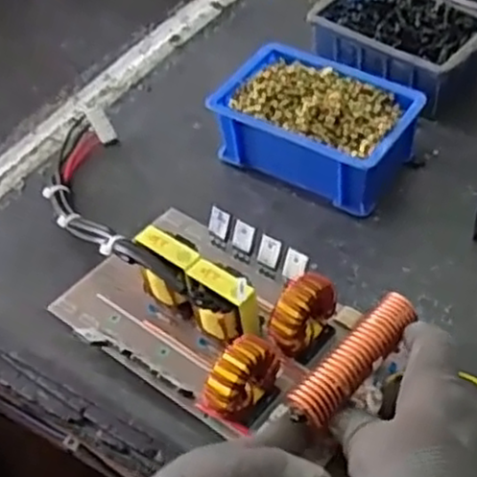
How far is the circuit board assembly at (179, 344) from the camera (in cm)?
46.3
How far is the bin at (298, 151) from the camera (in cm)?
57.3
